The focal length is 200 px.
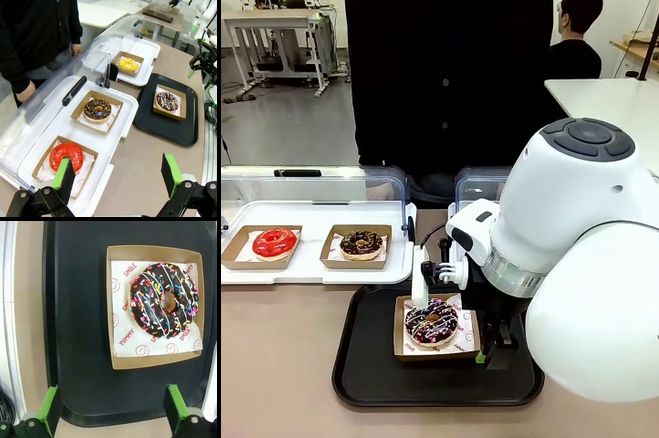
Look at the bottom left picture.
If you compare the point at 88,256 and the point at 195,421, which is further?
the point at 88,256

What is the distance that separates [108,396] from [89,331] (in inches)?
3.57

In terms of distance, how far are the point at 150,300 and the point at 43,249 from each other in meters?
0.136

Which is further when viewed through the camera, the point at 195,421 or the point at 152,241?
the point at 152,241

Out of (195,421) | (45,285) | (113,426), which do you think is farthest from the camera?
(113,426)

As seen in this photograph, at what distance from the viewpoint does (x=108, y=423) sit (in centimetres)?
24.9

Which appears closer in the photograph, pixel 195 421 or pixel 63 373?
pixel 195 421

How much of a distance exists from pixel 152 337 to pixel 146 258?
97 mm

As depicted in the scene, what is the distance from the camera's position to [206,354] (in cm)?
27.0

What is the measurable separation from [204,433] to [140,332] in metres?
0.155

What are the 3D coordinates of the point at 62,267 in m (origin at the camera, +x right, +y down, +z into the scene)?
(-0.054, -0.073, 0.217)

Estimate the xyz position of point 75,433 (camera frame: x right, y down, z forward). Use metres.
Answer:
(-0.048, 0.155, 0.259)

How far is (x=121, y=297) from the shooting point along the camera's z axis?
0.229 meters

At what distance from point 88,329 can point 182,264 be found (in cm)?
14.6

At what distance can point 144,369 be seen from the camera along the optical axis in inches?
9.74

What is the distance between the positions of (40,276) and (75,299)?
5.1 centimetres

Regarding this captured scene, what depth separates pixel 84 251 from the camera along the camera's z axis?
0.216 metres

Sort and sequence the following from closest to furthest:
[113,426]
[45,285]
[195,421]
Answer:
[195,421], [45,285], [113,426]

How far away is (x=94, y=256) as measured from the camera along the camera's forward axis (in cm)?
21.8

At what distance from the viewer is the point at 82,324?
0.756 ft

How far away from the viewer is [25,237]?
206 millimetres

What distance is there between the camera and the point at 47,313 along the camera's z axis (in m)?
0.214

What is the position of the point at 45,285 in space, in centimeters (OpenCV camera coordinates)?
(-7.0, -4.9, 20.7)
